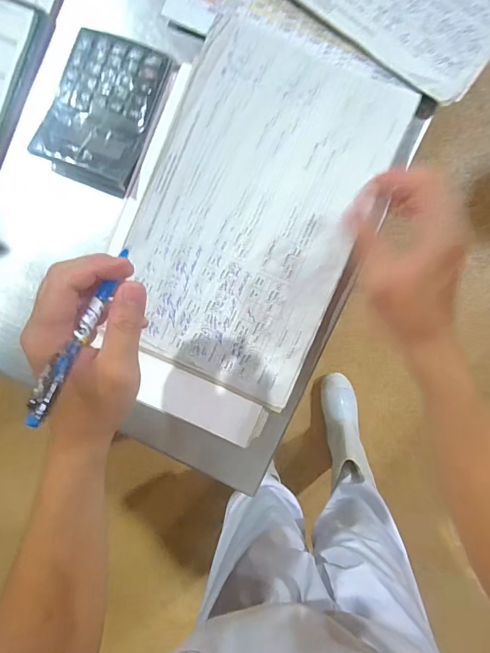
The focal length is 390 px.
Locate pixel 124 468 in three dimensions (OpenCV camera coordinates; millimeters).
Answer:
(-397, 469, 1297)

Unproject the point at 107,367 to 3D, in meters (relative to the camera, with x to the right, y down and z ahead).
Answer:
(-0.091, 0.027, 0.260)

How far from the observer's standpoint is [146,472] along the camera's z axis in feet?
4.372

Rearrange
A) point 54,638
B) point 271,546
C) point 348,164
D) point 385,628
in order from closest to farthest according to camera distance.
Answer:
point 54,638 → point 348,164 → point 385,628 → point 271,546

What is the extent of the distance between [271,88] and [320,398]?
3.271ft

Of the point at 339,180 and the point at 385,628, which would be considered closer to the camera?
the point at 339,180

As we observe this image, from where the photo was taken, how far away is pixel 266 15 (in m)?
0.401

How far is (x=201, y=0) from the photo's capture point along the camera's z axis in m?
0.404

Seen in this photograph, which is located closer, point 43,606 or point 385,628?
point 43,606

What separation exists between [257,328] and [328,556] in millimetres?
465

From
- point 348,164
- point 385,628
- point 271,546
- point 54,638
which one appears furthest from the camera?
point 271,546

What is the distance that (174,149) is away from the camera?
40.0 centimetres

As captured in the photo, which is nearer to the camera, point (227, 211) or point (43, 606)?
point (43, 606)

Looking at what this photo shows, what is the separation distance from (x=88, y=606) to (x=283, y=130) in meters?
0.457

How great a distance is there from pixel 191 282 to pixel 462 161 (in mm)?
1194

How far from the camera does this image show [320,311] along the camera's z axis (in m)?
0.393

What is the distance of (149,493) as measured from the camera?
128.3 cm

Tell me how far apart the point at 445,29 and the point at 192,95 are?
253 millimetres

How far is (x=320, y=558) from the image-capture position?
0.654 metres

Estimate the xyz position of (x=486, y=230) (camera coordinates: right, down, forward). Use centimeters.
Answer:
(75.9, -30.3, 123.6)

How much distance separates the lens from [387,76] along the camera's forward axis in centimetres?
38.8

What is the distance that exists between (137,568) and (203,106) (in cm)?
135.4

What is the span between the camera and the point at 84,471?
11.24 inches
